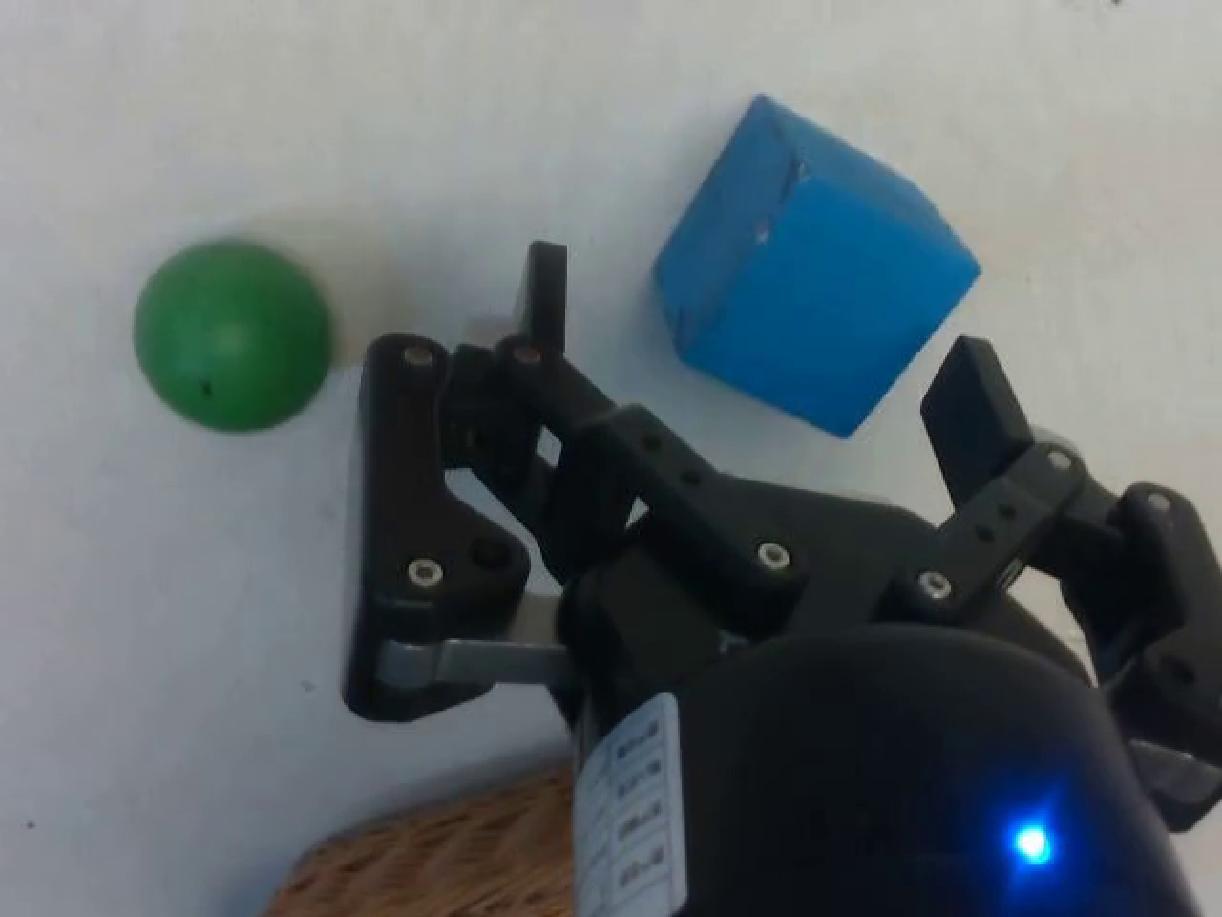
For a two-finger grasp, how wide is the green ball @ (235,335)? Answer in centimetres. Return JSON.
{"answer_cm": 4.2}
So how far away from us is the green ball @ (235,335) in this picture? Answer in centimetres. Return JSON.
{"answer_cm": 25.2}
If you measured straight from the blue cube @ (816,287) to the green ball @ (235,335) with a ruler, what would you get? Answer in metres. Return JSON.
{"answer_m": 0.124}
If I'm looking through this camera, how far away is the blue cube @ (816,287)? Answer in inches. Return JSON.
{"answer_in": 9.4}
